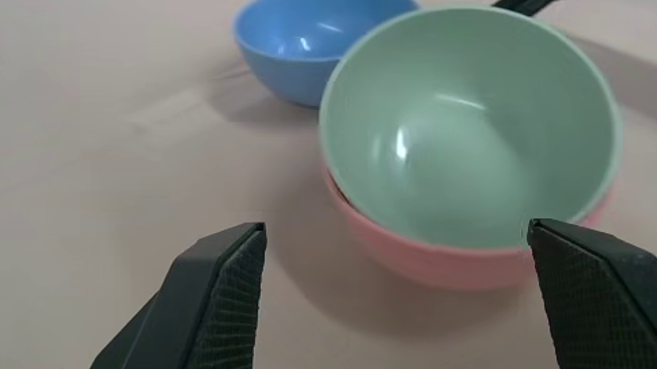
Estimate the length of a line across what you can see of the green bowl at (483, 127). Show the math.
Physical span ~ 12.3 cm
Opposite edges: (321, 127), (619, 127)
Apparent span = 619 - 321 = 298 px
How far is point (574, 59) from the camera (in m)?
0.234
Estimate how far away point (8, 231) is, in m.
0.290
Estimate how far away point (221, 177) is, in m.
0.310
